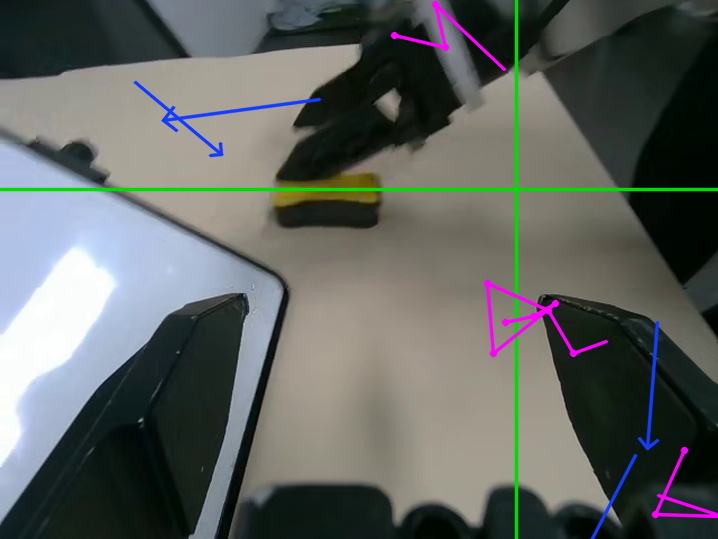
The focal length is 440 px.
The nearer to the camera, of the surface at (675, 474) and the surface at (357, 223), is the surface at (675, 474).
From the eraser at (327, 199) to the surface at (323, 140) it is 0.039 metres.
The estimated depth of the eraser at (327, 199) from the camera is 0.277 metres.
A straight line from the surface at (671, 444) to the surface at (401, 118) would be 0.209 metres long.
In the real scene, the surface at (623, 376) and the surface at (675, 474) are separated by 0.015 metres, point to point.
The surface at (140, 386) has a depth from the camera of 0.061 metres.
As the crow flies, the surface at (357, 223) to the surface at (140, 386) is 0.226 metres.
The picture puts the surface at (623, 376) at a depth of 0.071 metres.
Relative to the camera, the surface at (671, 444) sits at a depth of 0.062 metres.
